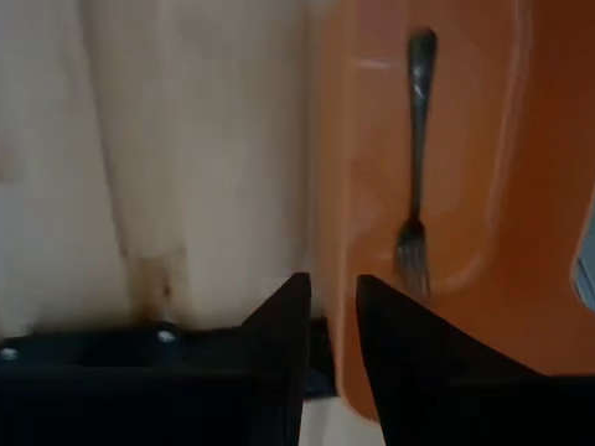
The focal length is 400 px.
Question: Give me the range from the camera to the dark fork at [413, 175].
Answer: About 310 millimetres

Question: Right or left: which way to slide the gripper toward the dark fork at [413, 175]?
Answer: Right

